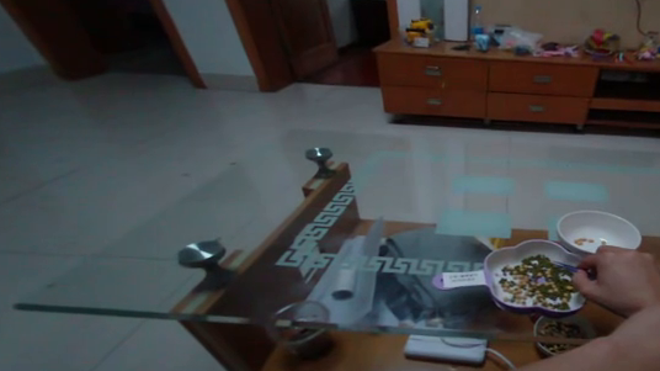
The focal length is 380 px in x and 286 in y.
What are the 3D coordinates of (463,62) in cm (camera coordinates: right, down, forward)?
(58.3, -77.2, 172.7)

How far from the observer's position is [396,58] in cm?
185.9

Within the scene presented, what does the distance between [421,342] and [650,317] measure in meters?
0.553

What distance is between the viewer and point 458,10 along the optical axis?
1.878 meters

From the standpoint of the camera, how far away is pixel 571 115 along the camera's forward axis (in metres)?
1.661

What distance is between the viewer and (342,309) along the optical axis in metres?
0.887

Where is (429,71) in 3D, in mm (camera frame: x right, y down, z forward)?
(435, -715, 1800)

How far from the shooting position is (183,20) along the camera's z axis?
2691mm

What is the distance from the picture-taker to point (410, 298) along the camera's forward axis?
80.0cm

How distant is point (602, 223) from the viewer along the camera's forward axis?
0.475 m

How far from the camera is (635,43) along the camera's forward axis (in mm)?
1547

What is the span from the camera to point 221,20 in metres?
2.587

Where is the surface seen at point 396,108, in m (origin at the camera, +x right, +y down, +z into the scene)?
(0.317, -0.520, 2.004)
